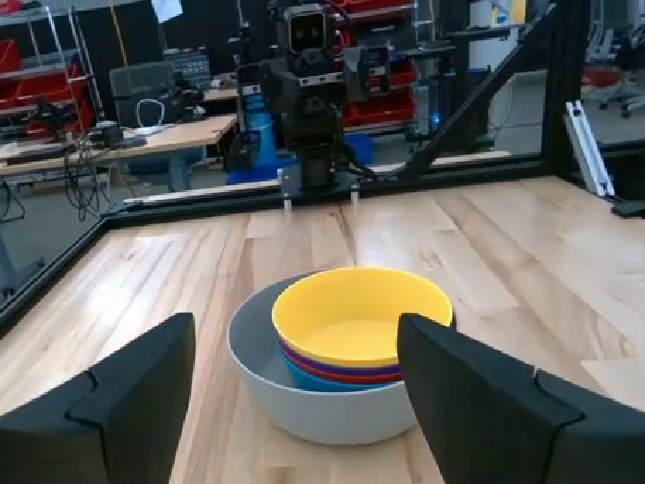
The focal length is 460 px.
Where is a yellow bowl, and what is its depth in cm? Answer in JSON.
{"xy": [340, 308], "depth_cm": 34.7}
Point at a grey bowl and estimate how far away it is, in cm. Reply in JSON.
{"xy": [364, 416], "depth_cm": 26.0}
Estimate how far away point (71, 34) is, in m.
3.736
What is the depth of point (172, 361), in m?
0.088
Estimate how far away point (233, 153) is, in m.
2.765
